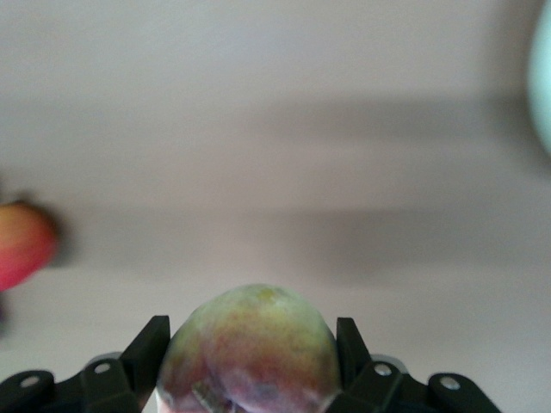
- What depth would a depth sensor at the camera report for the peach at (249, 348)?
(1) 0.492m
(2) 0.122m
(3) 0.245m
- (2)
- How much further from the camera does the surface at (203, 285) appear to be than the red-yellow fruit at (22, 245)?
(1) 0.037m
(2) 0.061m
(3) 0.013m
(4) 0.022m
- (2)
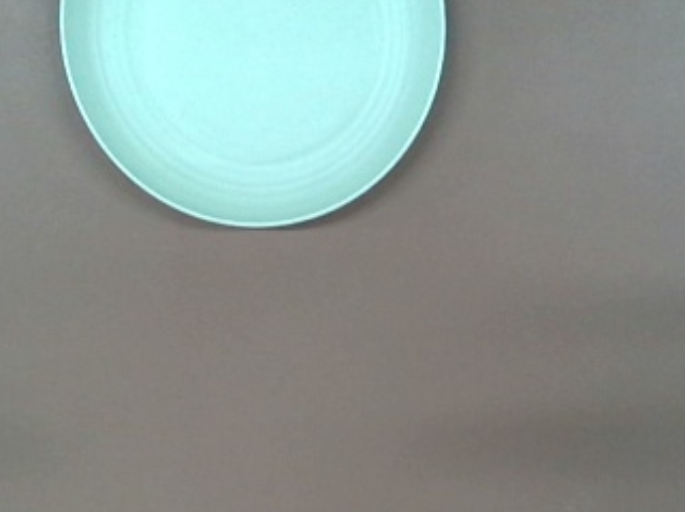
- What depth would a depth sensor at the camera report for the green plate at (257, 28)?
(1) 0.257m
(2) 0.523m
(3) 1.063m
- (2)
